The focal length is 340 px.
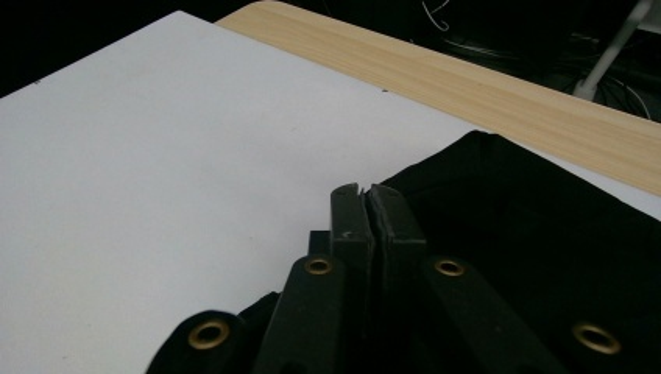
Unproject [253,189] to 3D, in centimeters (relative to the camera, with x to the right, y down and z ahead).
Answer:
(-3.9, 0.1, 17.1)

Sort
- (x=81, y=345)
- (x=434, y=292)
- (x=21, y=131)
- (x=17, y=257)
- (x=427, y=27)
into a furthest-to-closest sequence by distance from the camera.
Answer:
1. (x=427, y=27)
2. (x=21, y=131)
3. (x=17, y=257)
4. (x=81, y=345)
5. (x=434, y=292)

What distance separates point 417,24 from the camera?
1.221m

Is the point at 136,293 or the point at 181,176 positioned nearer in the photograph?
the point at 136,293

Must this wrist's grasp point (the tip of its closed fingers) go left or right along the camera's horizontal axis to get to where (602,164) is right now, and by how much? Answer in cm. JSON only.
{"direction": "right", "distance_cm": 15.8}

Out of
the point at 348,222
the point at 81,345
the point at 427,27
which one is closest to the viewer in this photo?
the point at 348,222

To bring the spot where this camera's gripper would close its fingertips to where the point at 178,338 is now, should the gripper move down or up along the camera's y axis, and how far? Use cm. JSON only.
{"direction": "down", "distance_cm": 1.8}

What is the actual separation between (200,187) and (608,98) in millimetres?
1538

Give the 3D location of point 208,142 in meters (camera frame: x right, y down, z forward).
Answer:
(-0.070, -0.025, 0.193)

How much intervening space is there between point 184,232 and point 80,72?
0.171 meters

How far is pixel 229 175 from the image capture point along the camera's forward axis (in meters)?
0.178

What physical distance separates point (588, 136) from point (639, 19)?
124.2 cm

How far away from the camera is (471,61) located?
1384 millimetres

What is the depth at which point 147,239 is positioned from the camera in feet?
0.508

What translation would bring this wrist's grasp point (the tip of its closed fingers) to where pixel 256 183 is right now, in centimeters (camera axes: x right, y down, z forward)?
(-4.7, -0.8, 6.2)

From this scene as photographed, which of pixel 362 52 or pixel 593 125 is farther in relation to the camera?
pixel 362 52

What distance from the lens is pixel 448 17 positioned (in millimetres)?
1297

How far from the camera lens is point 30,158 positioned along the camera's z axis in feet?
0.617

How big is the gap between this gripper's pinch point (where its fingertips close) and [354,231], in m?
0.033

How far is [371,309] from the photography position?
0.080m

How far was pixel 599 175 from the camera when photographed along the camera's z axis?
17.3 cm

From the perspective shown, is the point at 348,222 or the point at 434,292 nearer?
the point at 434,292

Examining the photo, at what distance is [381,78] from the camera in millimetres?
264

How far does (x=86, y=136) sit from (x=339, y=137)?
0.149 meters

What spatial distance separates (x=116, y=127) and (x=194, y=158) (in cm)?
6.0

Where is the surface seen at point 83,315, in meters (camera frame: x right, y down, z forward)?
(-0.098, 0.051, 0.134)

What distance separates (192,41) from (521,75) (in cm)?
141.9
